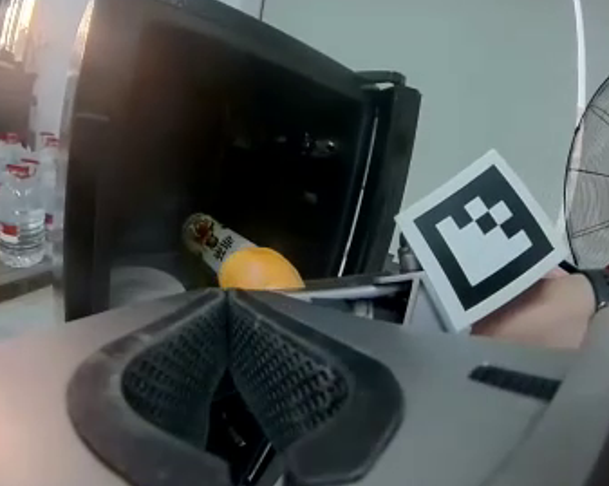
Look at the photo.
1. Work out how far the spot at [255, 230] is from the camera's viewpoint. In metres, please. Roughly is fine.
Roughly 0.54 metres
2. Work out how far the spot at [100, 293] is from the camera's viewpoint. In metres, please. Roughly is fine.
Roughly 0.19 metres
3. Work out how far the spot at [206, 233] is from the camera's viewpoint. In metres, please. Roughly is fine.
Roughly 0.51 metres
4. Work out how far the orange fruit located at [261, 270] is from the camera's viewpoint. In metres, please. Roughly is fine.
Roughly 0.22 metres
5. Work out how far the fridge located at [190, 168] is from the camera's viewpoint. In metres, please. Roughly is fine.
Roughly 0.51 metres
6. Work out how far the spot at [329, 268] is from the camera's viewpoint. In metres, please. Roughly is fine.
Roughly 0.46 metres
